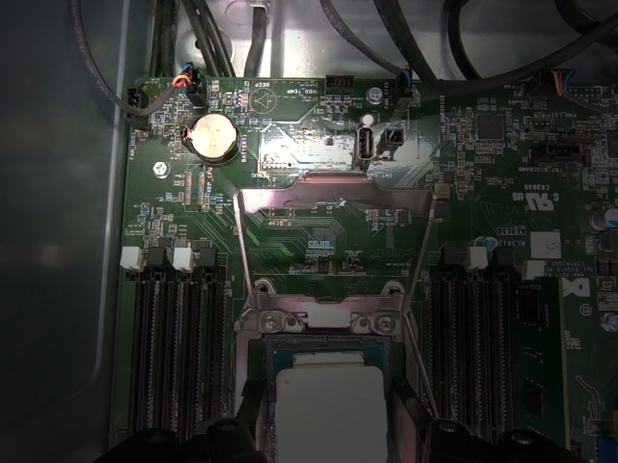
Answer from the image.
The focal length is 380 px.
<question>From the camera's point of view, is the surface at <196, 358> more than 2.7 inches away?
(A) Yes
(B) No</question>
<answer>A</answer>
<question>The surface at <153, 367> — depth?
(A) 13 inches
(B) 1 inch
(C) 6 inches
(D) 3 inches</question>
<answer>C</answer>
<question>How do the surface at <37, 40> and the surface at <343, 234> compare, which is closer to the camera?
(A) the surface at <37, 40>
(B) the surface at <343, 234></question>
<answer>A</answer>
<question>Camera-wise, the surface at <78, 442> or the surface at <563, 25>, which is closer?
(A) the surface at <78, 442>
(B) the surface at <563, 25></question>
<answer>A</answer>
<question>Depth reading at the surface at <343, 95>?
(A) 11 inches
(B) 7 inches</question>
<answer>B</answer>
